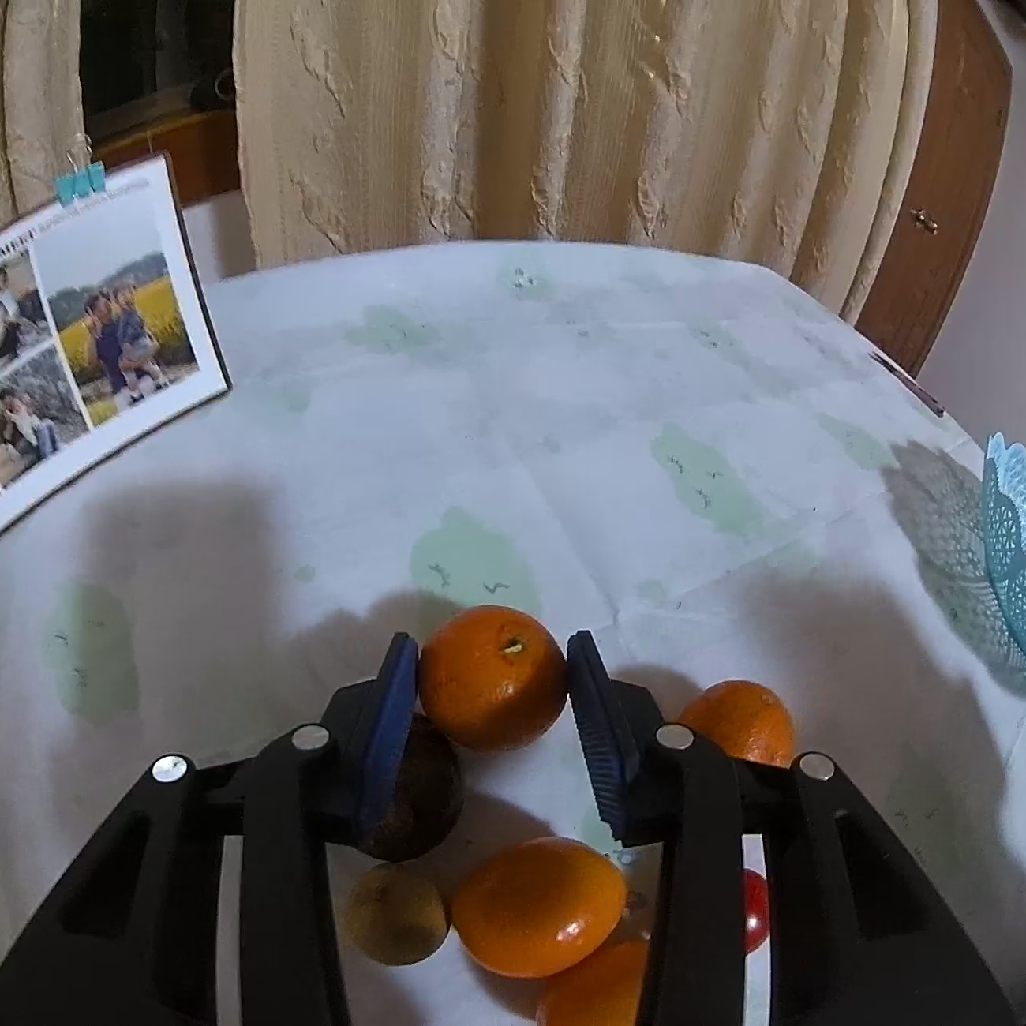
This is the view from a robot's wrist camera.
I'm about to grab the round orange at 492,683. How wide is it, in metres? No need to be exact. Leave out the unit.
0.04

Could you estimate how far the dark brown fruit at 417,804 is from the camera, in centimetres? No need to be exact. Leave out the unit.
10

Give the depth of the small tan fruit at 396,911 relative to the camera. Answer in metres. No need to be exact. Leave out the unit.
0.08

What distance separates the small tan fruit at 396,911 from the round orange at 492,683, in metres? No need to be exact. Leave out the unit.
0.06

